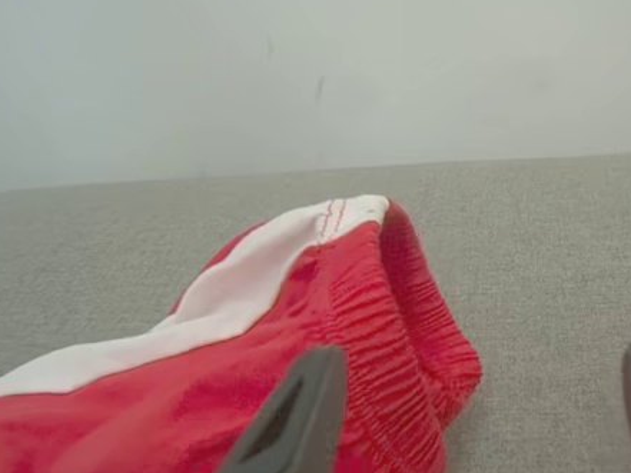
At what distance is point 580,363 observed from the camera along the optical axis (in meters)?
0.227

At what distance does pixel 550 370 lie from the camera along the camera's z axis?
228 mm

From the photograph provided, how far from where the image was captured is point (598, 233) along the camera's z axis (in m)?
0.293

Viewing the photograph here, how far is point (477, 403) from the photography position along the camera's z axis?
0.222 m

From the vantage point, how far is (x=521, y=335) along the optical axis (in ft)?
0.803

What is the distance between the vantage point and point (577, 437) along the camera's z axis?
0.200 metres

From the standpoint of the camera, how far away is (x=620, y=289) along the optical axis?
0.258 meters
